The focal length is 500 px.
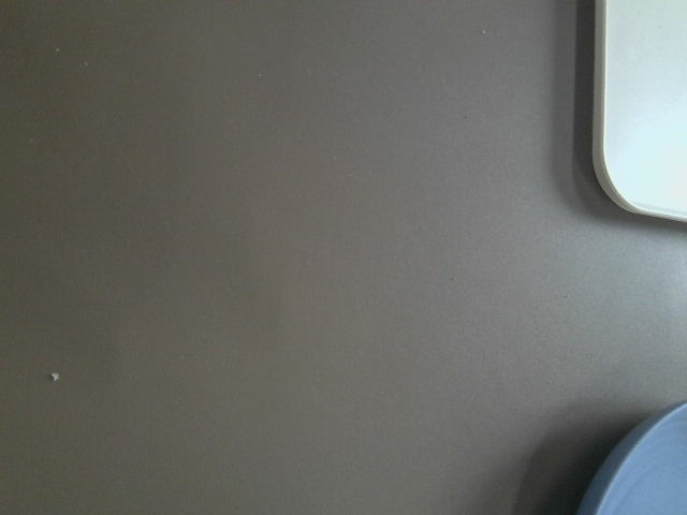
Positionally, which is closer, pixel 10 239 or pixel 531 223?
pixel 10 239

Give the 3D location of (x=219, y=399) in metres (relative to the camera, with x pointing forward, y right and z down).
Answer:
(0.221, -0.055, 0.062)

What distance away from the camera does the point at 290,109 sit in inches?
9.50

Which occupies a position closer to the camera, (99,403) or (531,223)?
(99,403)

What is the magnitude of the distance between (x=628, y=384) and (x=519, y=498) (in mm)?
100

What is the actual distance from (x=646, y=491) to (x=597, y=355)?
3.37 inches

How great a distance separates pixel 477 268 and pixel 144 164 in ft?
0.573

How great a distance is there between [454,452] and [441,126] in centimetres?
17.3

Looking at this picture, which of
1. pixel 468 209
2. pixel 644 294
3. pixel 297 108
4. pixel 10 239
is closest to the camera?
pixel 10 239

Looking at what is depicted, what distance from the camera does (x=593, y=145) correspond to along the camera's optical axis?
30.6 centimetres

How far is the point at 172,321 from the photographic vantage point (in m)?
0.217

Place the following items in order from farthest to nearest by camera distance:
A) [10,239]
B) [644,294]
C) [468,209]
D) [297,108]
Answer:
[644,294] → [468,209] → [297,108] → [10,239]

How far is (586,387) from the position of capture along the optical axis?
0.293 metres

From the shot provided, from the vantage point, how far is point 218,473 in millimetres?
219

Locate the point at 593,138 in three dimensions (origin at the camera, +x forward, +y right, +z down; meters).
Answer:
(0.306, 0.153, -0.075)

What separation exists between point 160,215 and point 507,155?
0.189 meters

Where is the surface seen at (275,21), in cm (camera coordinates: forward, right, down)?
(24.2, -3.3, -11.6)

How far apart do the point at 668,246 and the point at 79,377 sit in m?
0.345

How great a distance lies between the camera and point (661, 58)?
0.328 meters

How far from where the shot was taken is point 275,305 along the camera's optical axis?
233mm

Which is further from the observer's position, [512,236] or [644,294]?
[644,294]

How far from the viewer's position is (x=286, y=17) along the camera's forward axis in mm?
244

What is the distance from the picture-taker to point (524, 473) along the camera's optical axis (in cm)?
27.4
